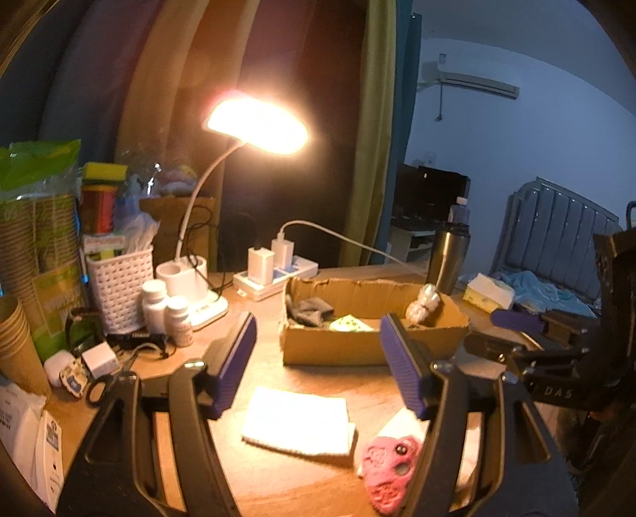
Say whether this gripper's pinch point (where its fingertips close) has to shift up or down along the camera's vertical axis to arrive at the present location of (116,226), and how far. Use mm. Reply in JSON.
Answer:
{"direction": "up", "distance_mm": 75}

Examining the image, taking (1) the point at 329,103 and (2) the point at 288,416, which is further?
(1) the point at 329,103

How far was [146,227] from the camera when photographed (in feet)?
0.897

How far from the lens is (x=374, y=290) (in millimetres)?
390

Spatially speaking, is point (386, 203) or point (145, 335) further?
point (386, 203)

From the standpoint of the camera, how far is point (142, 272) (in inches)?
10.29

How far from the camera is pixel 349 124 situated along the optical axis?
0.987 m

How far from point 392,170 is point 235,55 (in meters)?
0.929

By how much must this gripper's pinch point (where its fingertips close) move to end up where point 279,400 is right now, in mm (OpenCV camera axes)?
(-38, 116, 91)

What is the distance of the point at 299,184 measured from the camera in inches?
37.29

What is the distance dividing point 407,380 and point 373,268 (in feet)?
1.902

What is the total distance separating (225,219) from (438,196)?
5.346 ft

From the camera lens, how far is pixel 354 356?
282 millimetres

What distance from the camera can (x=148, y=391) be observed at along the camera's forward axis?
0.061 m

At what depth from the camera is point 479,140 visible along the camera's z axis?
163.3 cm

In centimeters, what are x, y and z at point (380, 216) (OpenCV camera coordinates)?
(32.2, -20.4, 118.0)

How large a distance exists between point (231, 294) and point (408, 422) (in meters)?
0.354

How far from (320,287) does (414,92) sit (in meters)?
1.765

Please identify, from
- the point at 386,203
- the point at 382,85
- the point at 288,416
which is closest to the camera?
the point at 288,416

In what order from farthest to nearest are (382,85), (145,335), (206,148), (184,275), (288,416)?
1. (382,85)
2. (206,148)
3. (184,275)
4. (145,335)
5. (288,416)

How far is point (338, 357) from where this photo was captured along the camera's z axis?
0.281 meters

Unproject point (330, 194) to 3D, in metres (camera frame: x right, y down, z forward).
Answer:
(0.064, -0.280, 1.072)

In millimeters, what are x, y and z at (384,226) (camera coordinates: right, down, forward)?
(345, -155, 1200)

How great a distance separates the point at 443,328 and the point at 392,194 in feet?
3.339

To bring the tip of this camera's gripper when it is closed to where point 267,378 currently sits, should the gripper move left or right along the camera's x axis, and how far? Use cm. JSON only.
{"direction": "left", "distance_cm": 5.7}

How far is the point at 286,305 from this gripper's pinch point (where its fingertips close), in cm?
17.0

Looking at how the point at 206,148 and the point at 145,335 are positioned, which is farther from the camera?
the point at 206,148
